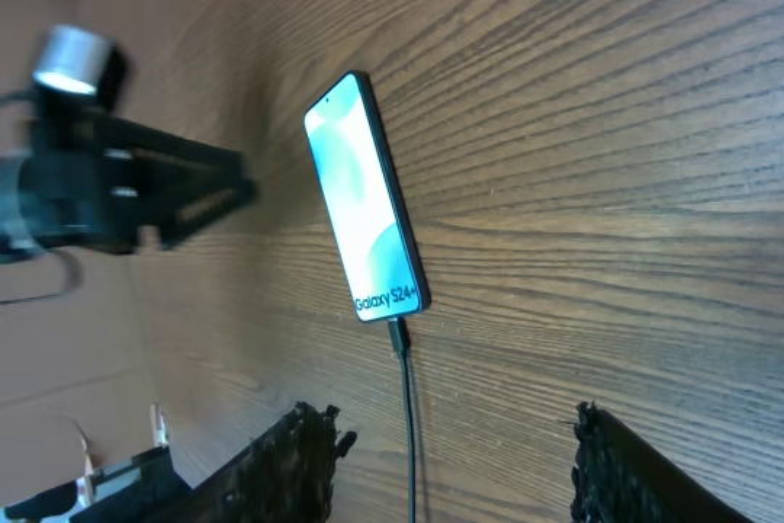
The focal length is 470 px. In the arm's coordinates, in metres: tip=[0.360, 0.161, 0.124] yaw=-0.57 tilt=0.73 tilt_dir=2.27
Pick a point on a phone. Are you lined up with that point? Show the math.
Phone: pixel (375, 241)
Going straight down, the gripper lands at: (674, 289)
Gap right in the picture ≈ -0.186 m
Gap up in the picture ≈ -0.004 m
Picture right, in the arm's axes = (cos(yaw), sin(yaw)) = (cos(-0.57), sin(-0.57)) = (0.842, -0.540)
Picture up, in the arm's axes = (-sin(yaw), cos(yaw)) = (0.540, 0.842)
Move = gap right * picture right + gap up * picture up = -0.186 * (0.842, -0.540) + (-0.004) * (0.540, 0.842) = (-0.159, 0.097) m
Goal = tip + move = (0.360, 0.161) + (-0.159, 0.097) = (0.201, 0.258) m
Distance to move = sqrt((-0.159)^2 + 0.097^2) = 0.186 m
Lined up (within 0.02 m)? 0.186 >= 0.02, so no
